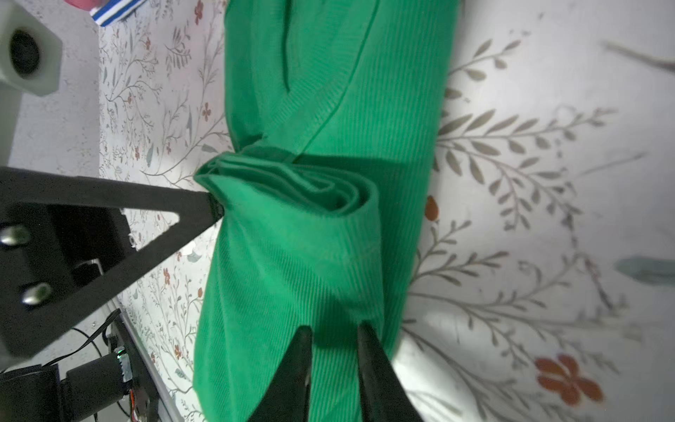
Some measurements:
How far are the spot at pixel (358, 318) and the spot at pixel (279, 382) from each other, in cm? It comes to 4.0 cm.
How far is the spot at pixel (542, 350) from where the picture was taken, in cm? About 7.5 cm from the camera.
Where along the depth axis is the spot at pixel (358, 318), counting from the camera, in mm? Approximately 96 mm.
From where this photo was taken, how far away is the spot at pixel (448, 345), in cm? It's 9.2 cm away.
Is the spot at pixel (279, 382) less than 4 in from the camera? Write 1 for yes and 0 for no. 1
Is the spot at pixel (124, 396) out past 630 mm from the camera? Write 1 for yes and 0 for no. 0
